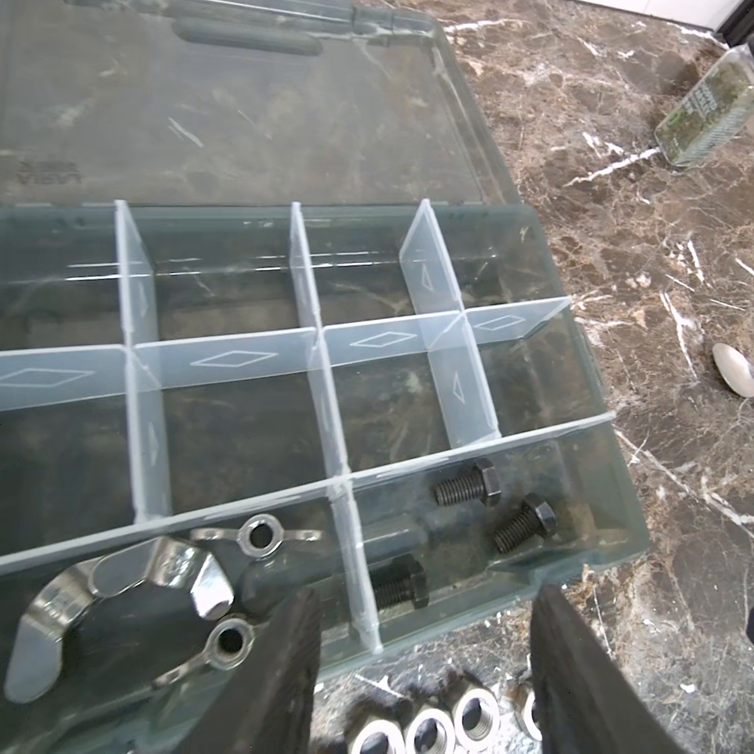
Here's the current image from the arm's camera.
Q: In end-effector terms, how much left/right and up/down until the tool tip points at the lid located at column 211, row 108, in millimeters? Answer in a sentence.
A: The alignment correction needed for the lid located at column 211, row 108 in the gripper's frame is 133 mm to the left and 101 mm up.
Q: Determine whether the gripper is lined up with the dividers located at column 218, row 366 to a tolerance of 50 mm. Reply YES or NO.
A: NO
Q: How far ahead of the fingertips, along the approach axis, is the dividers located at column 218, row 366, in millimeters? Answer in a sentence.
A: For the fingertips to be even with the dividers located at column 218, row 366, the arm must advance 122 mm.
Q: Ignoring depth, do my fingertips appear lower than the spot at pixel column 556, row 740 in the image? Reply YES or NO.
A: NO.
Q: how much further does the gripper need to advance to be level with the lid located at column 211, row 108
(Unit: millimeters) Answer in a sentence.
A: The lid located at column 211, row 108 lies ahead of the gripper tips, along the gripper axis, by 260 mm.
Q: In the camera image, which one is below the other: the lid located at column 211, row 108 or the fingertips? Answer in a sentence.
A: In the camera image, the fingertips are below the lid located at column 211, row 108.
